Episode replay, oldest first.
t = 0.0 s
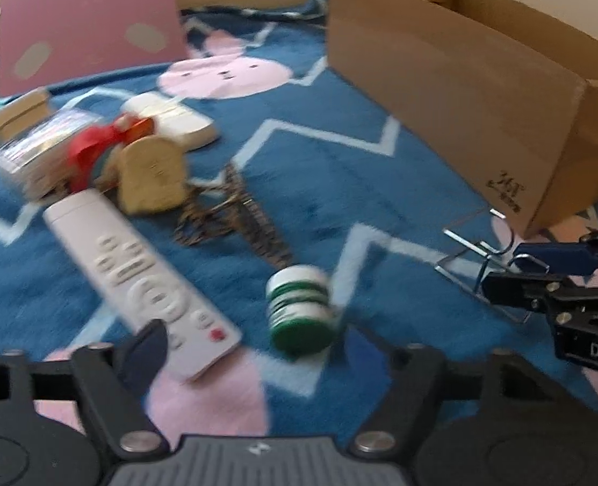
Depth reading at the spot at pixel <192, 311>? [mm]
192 mm

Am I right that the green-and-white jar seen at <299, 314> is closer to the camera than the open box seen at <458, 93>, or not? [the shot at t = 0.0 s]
Yes

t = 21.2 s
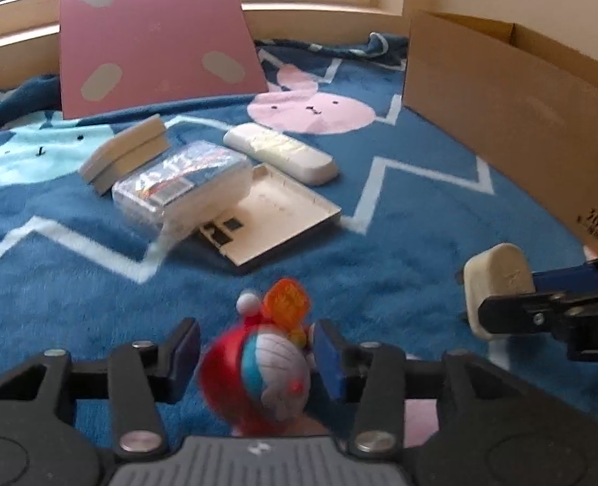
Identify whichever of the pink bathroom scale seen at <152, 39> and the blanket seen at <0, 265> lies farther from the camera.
The pink bathroom scale

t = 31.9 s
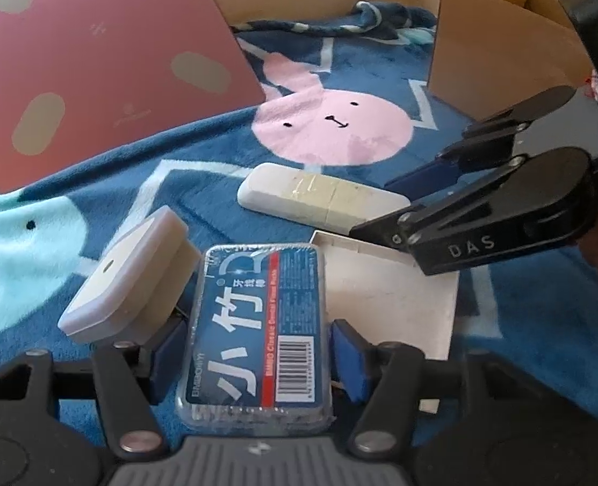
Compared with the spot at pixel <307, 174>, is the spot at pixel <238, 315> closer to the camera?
Yes

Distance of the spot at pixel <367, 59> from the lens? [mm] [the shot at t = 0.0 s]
390 mm

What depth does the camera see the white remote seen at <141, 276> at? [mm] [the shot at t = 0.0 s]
199 mm

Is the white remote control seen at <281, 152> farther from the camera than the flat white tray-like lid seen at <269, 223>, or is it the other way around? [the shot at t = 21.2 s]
The white remote control

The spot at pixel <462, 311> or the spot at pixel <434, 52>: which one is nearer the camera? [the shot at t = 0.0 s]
The spot at pixel <462, 311>

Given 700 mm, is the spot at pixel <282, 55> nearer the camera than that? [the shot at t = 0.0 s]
Yes

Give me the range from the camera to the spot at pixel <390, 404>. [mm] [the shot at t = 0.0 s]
74 mm

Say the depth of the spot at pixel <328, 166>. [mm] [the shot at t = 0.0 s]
308 mm

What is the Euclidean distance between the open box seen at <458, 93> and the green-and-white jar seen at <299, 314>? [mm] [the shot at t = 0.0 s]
226 mm

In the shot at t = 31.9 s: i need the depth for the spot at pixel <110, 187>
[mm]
258 mm

